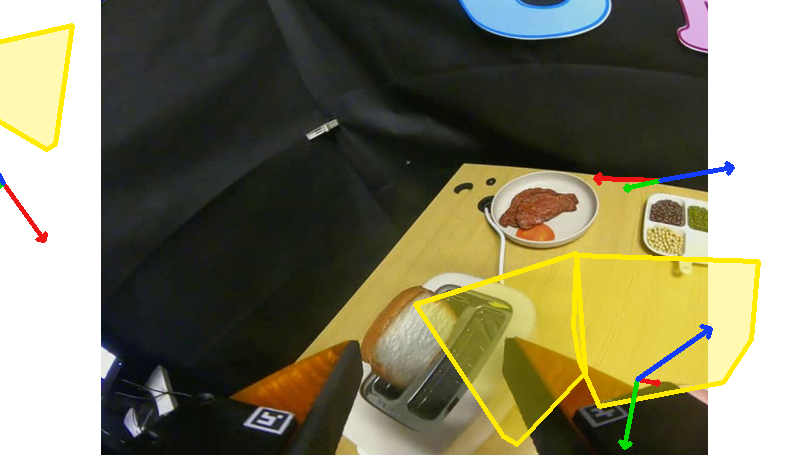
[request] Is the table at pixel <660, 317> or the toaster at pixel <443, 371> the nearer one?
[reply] Weighing the table at pixel <660, 317> against the toaster at pixel <443, 371> for camera distance, the nearer is the toaster.
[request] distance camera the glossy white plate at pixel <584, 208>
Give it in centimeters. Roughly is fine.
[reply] The picture puts the glossy white plate at pixel <584, 208> at a depth of 48 cm.
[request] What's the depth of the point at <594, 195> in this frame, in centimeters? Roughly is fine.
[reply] The point at <594, 195> lies at roughly 48 cm from the camera.
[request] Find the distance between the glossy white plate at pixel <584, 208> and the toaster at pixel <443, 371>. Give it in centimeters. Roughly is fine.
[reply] Measured in 3D, the distance from the glossy white plate at pixel <584, 208> to the toaster at pixel <443, 371> is 45 cm.
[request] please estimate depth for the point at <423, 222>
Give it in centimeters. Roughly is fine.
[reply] The camera is separated from the point at <423, 222> by 67 cm.
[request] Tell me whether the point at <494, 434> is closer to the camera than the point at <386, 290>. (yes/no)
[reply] Yes
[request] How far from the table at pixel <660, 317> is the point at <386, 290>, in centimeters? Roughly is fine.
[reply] The distance from the point at <386, 290> to the table at pixel <660, 317> is 47 cm.
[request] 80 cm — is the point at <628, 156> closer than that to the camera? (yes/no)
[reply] Yes
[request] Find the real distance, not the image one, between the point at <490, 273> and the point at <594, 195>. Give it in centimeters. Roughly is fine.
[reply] A straight line from the point at <490, 273> to the point at <594, 195> would be 27 cm long.
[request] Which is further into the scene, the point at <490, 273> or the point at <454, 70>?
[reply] As for the point at <490, 273> and the point at <454, 70>, the farther away is the point at <454, 70>.
